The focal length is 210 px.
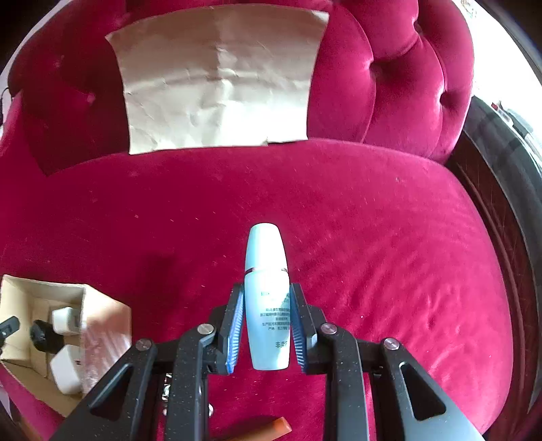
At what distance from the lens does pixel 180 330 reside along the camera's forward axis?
0.169 m

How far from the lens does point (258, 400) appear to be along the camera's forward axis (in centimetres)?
14.3

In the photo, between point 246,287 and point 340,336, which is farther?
point 246,287

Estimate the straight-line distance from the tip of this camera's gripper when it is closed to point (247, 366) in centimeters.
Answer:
8.5

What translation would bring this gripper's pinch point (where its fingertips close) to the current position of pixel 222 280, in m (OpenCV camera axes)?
(-0.046, 0.005, 0.066)

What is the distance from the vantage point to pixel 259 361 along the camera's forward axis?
0.336ft

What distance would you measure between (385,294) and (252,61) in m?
0.347

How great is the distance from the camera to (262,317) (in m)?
0.105

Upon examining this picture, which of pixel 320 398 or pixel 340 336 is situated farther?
pixel 320 398

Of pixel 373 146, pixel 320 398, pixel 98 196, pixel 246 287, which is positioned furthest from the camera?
pixel 373 146

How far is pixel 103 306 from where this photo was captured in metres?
0.122

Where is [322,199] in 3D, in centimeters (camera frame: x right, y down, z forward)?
(6.5, -4.6, 24.7)

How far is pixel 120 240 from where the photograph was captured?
20.8cm

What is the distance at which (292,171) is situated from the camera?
0.885 feet

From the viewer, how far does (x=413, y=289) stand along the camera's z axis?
19.6cm

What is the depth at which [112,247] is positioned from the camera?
0.203m

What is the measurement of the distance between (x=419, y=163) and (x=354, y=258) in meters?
0.291

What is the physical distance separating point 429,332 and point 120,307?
32.7 cm

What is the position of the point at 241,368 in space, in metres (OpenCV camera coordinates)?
(-0.024, 0.116, 0.157)

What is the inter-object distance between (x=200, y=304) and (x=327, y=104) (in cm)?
33.9

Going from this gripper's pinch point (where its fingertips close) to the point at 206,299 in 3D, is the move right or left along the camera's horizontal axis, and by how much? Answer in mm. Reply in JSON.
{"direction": "left", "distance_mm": 60}

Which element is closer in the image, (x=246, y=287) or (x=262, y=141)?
(x=246, y=287)

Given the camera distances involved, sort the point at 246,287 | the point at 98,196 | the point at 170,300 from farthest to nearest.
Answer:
the point at 98,196 → the point at 170,300 → the point at 246,287

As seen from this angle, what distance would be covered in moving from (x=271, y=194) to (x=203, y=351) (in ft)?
0.671

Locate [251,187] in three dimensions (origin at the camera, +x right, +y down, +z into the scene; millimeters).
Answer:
(-22, -61, 252)

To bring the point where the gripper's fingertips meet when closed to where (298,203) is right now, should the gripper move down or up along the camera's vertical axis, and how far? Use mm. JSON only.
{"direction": "up", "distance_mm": 76}

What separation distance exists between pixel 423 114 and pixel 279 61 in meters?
0.297
